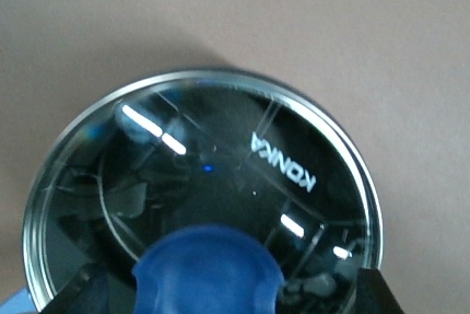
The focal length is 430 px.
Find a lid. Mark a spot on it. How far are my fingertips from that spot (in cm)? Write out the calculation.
Where the fingertips would meet: pixel (232, 292), depth ≈ 16.4 cm
Lid: pixel (184, 149), depth ≈ 23.4 cm
Ahead = object depth - fingertip depth = 23.4 - 16.4 = 7.0 cm
Right of the fingertips ≈ -3.1 cm
Down from the fingertips ≈ -5.2 cm
Distance = √(ahead² + right² + down²) = √(7.0² + (-3.1)² + (-5.2)²) = 9.3 cm
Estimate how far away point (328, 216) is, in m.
0.227
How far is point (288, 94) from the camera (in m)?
0.193
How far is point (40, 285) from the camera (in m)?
0.199
